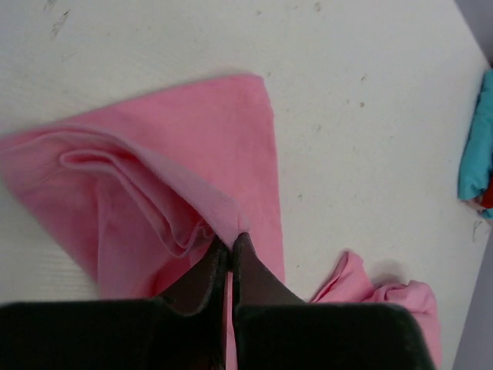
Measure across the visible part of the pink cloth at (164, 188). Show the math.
Physical size: about 17.7 cm
Edge pixels: (25, 206), (277, 175)
Apparent size = sqrt((277 - 25)^2 + (206 - 175)^2) = 254 px
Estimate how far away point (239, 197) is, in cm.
24.3
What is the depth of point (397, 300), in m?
0.35
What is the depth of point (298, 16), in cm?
25.3
